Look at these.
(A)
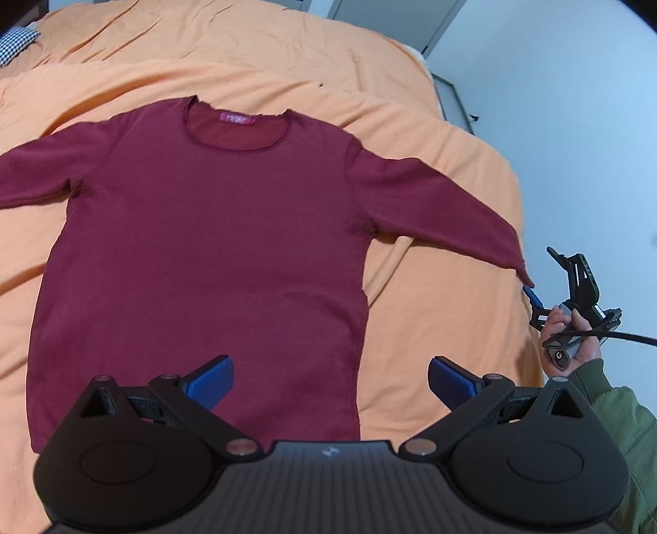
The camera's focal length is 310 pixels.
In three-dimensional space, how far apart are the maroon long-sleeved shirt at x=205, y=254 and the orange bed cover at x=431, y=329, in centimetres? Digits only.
30
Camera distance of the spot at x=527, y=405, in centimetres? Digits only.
8
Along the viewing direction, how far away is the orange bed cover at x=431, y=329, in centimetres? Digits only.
39
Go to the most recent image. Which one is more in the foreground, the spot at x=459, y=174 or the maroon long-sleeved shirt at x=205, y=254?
maroon long-sleeved shirt at x=205, y=254
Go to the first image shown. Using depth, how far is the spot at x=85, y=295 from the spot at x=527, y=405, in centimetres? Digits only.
38
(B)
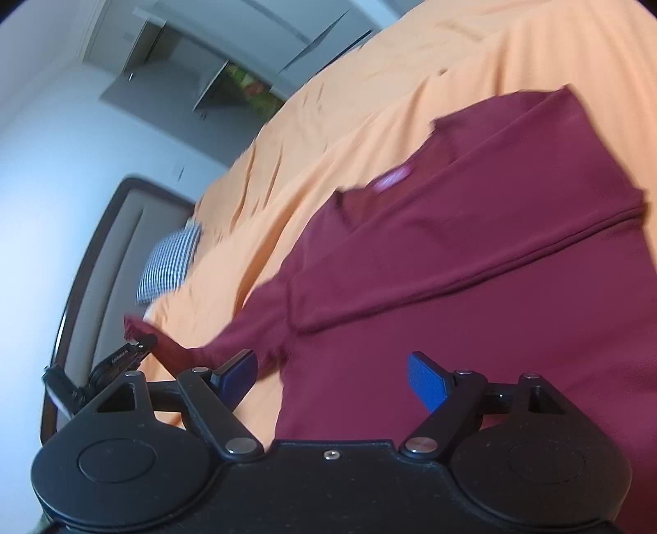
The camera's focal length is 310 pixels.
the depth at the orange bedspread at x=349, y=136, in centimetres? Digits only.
45
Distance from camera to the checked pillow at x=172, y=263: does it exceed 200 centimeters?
No.
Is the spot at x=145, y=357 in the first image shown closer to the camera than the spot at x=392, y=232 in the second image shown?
Yes.
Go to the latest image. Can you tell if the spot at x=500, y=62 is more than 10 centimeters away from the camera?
Yes.
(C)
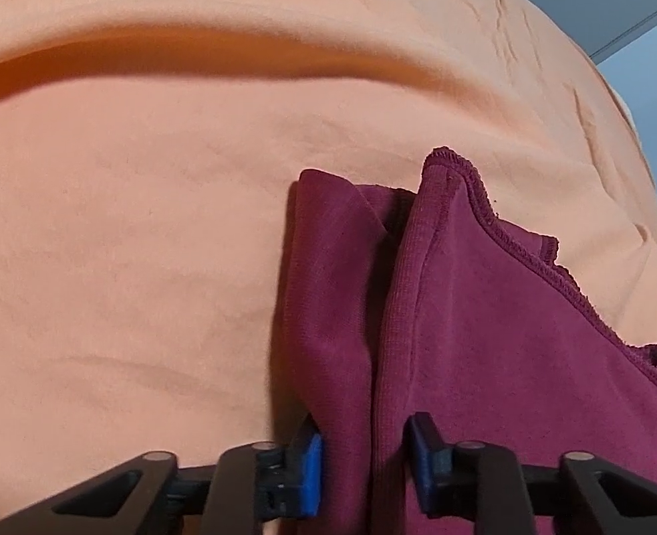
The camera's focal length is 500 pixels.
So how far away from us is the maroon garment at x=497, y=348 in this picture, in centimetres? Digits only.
18
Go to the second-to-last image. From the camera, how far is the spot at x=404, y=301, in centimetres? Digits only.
28
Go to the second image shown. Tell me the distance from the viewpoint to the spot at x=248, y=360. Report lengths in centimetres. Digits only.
11
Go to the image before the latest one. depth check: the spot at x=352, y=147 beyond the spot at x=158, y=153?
No.
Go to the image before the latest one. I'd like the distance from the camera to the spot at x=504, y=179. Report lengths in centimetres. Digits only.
24
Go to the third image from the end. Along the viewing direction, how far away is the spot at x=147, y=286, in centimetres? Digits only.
29
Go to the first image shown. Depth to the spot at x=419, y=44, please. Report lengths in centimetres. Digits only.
182
